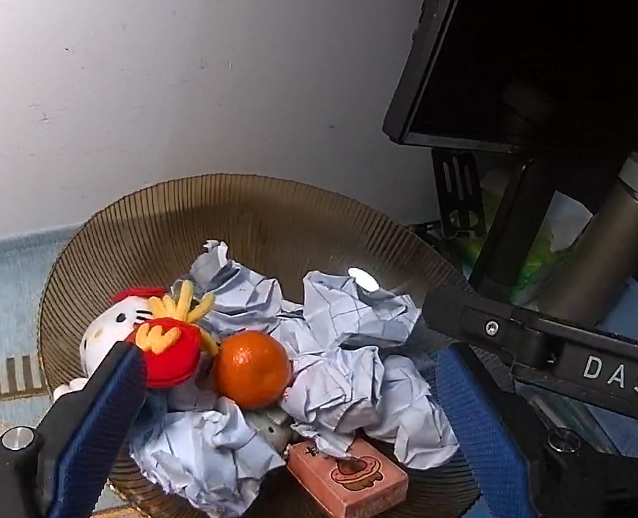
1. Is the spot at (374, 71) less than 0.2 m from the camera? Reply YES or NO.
NO
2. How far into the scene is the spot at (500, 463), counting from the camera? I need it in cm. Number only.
7.8
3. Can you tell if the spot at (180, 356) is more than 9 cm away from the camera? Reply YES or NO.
YES
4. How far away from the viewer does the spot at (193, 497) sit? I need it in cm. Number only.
16.8
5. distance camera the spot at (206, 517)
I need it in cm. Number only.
16.9
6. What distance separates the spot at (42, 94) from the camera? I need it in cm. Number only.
21.6
